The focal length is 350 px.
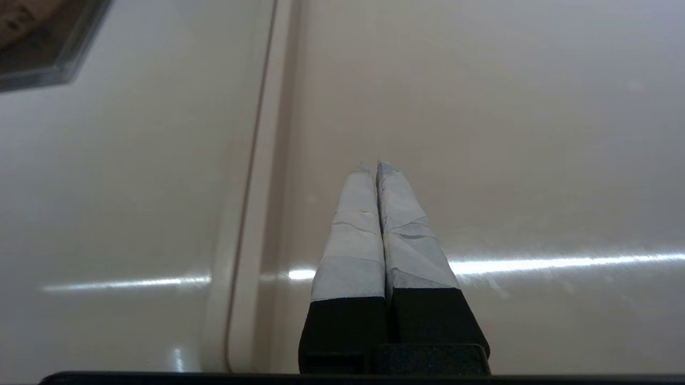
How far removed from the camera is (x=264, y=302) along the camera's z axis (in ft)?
0.717

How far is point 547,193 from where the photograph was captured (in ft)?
0.763

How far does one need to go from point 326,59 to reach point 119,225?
0.233 meters

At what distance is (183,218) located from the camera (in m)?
0.276

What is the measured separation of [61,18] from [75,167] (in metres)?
0.271

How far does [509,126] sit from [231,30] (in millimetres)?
304

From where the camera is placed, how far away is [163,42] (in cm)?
39.0

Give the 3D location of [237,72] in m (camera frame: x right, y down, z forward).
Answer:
(-0.106, -0.125, 0.345)

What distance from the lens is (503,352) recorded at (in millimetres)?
196

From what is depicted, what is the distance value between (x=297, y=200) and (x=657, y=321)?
23.1cm

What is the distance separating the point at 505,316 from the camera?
0.204 m

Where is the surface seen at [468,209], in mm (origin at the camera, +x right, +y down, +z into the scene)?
(86, 9, 238)

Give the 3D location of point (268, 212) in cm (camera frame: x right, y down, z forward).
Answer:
(-5.2, 1.1, 24.4)

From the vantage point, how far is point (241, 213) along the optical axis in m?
0.243

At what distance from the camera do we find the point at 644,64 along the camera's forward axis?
0.872 feet

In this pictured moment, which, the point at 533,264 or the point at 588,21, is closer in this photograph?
the point at 533,264

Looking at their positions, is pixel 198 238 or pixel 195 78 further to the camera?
pixel 195 78

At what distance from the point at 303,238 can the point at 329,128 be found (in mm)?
97

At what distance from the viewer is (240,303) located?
0.211m

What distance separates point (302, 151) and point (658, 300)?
0.249 meters
